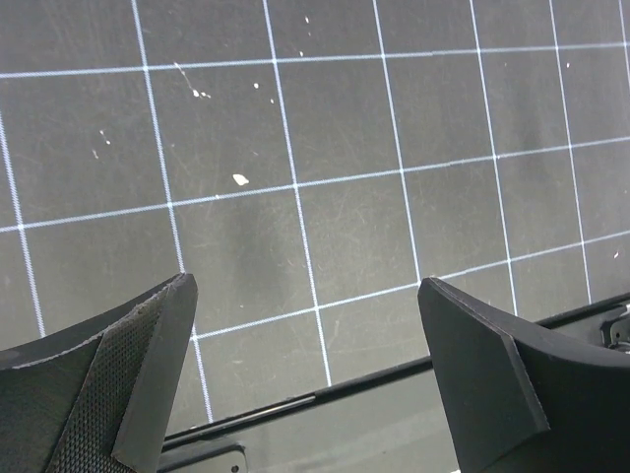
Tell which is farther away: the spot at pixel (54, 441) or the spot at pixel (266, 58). The spot at pixel (266, 58)
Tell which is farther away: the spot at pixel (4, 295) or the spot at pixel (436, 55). The spot at pixel (436, 55)
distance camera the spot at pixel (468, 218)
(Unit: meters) 0.385 m
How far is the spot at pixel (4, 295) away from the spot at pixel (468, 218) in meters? 0.395 m
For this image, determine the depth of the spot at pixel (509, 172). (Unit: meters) 0.400 m
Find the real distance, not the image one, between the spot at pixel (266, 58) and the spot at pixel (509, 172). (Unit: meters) 0.268 m
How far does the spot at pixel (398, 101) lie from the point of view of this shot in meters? 0.363 m
